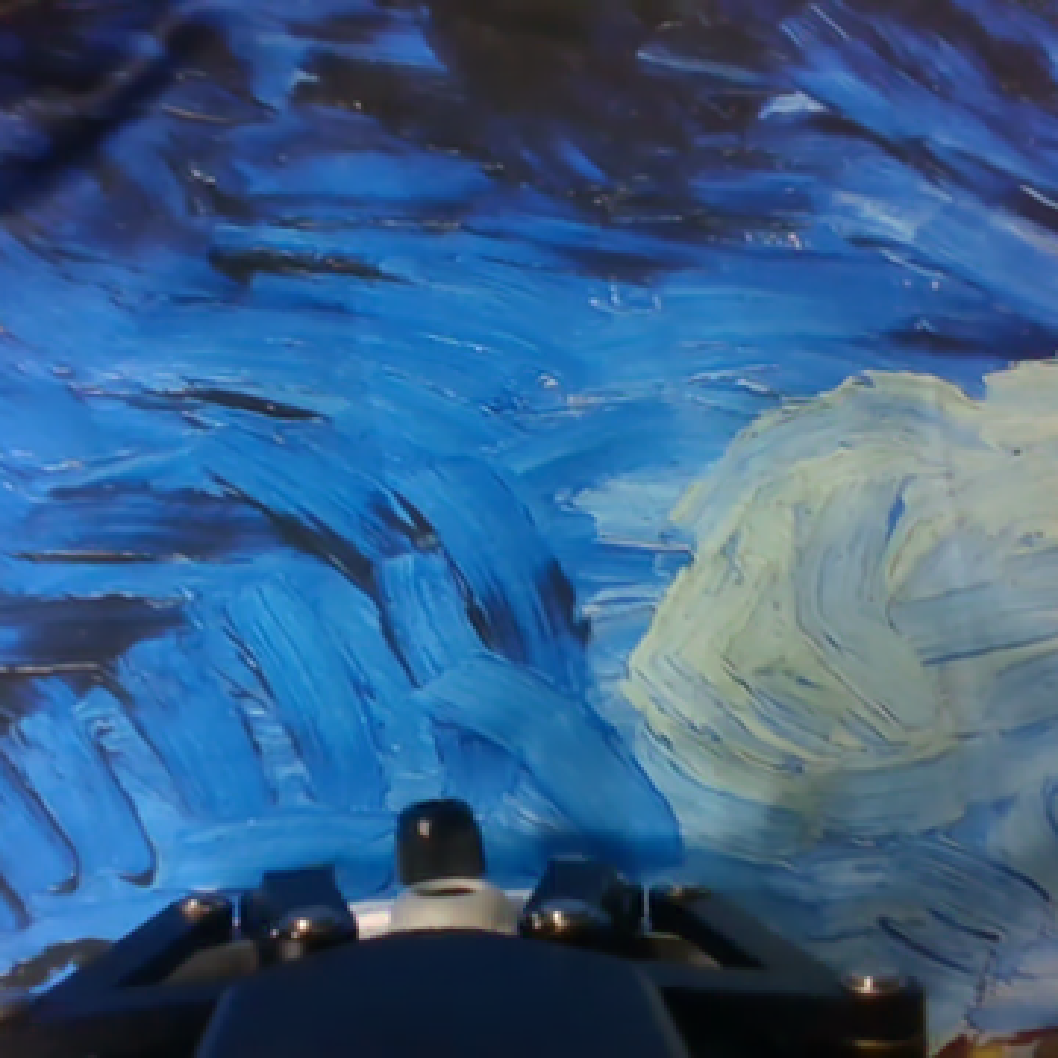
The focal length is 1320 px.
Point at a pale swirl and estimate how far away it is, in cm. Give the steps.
Pixel: (956, 636)
Edge pixels: (939, 831), (987, 378)
Apparent span = sqrt((987 - 939)^2 + (831 - 378)^2) = 456 px
Actual span: about 14.8 cm
Depth = focal length * actual span / apparent span = 1320 * 14.8 / 456 = 42.8 cm
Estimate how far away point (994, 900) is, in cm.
42.8
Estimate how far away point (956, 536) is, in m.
0.434
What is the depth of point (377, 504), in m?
0.427
